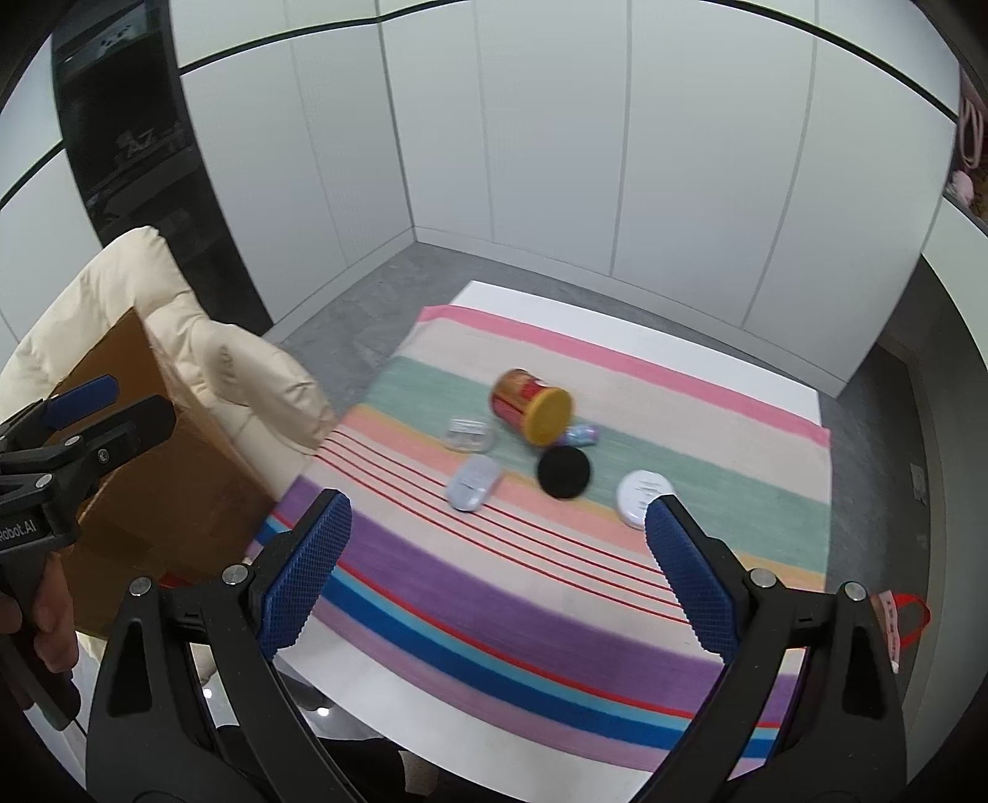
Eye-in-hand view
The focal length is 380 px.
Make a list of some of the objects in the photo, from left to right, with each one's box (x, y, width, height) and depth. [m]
- striped tablecloth: [255, 306, 576, 467], 0.268 m
- white computer mouse: [445, 454, 57, 58], 0.344 m
- brown jar with yellow lid: [490, 369, 83, 78], 0.332 m
- black round disc: [537, 446, 55, 53], 0.347 m

